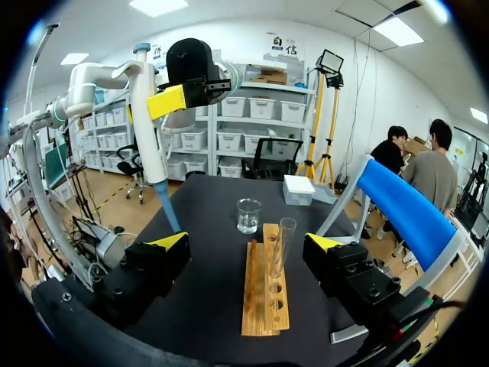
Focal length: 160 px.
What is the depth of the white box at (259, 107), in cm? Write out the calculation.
Real size ≈ 23.8 cm
Edge pixels: (250, 107), (272, 109)
Size in the image = sqrt((272 - 250)^2 + (109 - 107)^2) = 22 px
Depth = focal length * real size / size in the image = 160 * 23.8 / 22 = 173.1 cm
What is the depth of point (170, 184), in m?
2.17
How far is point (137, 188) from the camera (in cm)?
198.5
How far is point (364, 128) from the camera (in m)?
2.03
